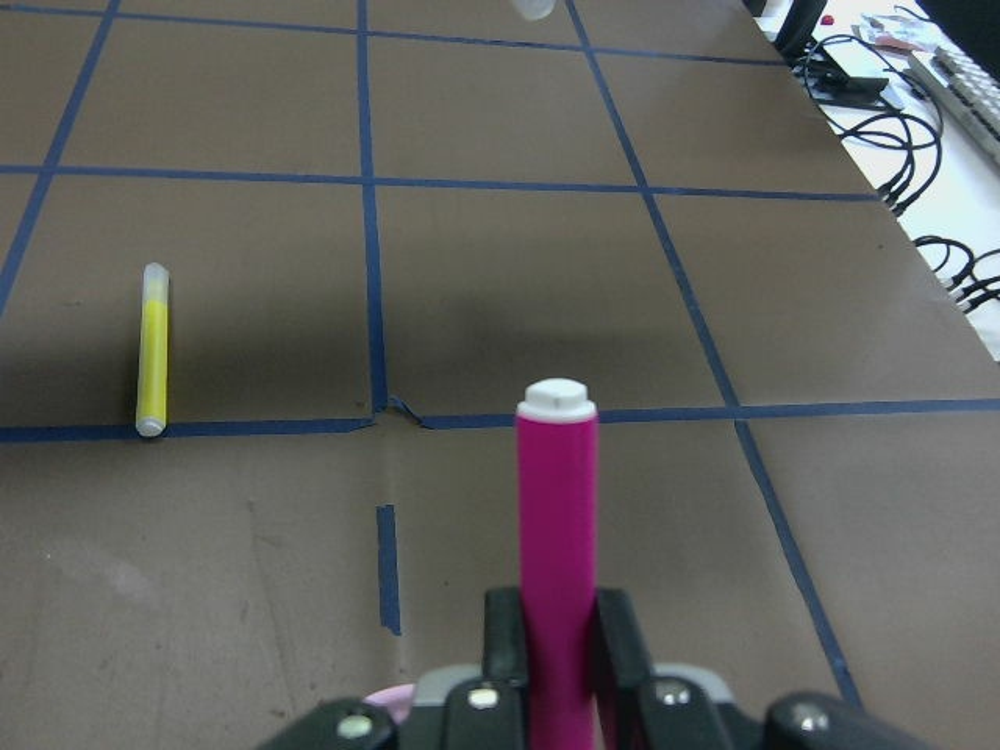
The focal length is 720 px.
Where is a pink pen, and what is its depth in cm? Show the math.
Location: (557, 417)
Opposite edges: (521, 564), (594, 564)
Size in pixels = 594 - 521 = 73 px
True size ≈ 1.5 cm
Depth = focal length * true size / size in pixels = 720 * 1.5 / 73 = 14.8 cm
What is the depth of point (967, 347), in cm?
57.3
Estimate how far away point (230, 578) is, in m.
0.38
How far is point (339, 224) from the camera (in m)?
0.55
